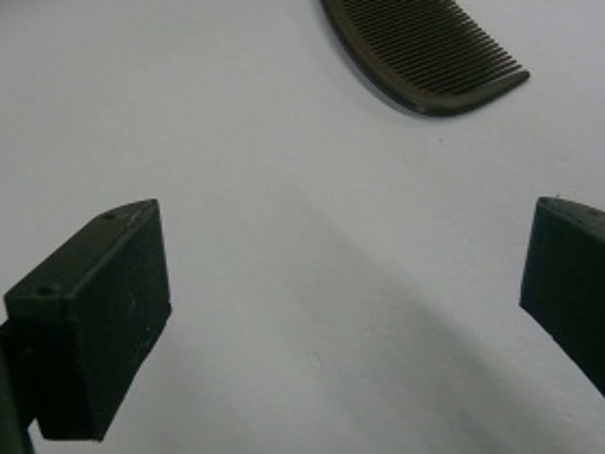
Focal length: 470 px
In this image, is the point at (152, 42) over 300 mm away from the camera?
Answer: Nope
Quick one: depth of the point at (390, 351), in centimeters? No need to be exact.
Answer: About 13 cm
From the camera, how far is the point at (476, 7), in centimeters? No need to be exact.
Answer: About 20 cm
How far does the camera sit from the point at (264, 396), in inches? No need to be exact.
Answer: About 5 in
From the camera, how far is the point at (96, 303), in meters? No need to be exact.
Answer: About 0.07 m
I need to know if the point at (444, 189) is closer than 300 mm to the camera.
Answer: Yep
